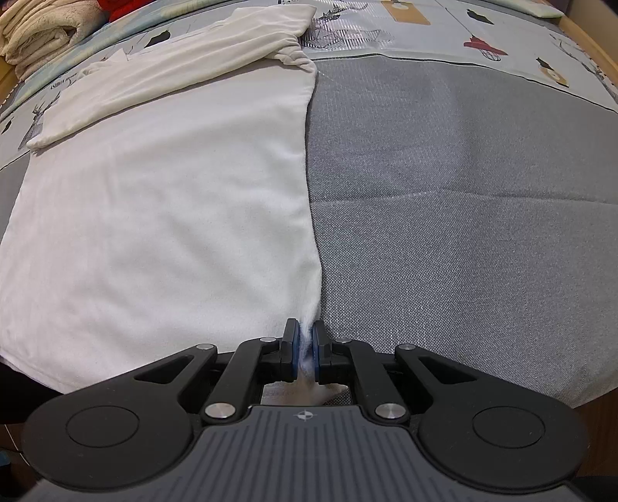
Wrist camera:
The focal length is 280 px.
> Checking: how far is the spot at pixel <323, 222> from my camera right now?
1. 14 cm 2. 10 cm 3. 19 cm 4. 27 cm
3
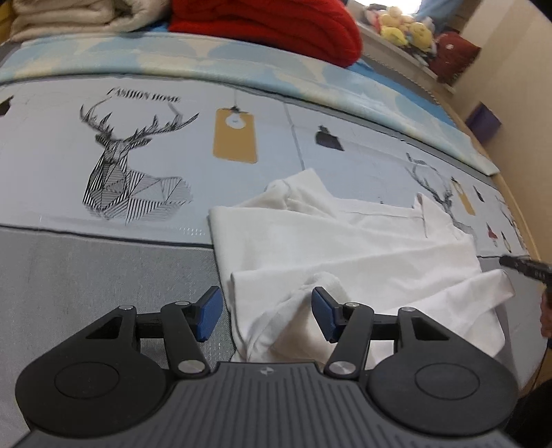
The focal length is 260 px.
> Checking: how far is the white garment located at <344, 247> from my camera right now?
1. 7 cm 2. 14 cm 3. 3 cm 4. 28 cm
4
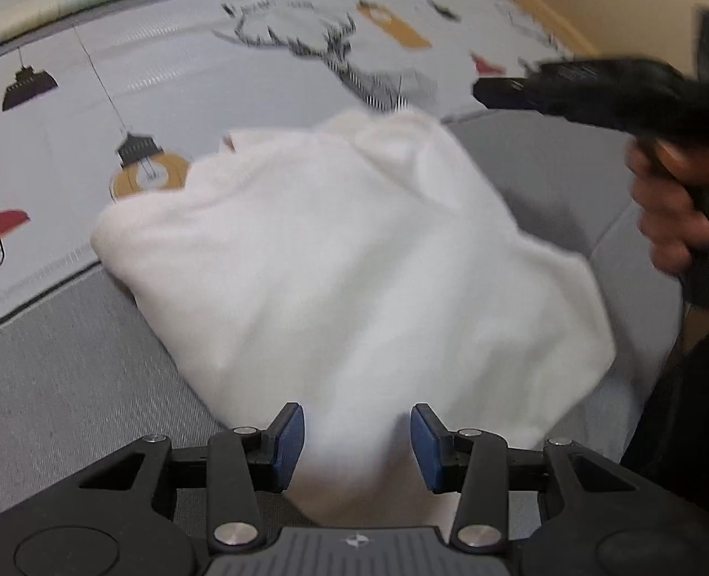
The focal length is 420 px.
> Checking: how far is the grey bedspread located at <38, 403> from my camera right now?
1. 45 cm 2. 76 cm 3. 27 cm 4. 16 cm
4
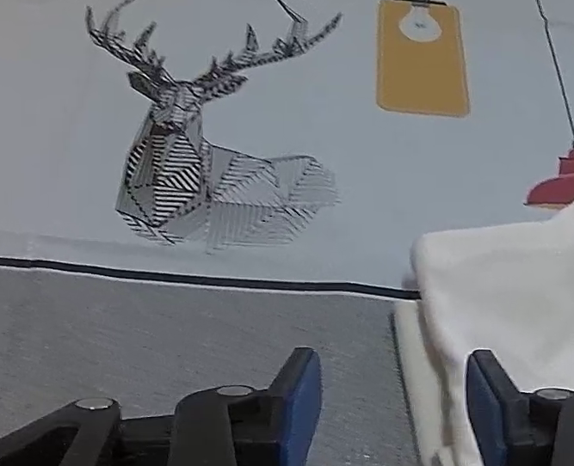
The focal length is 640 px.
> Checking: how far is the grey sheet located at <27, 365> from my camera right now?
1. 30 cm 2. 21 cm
1
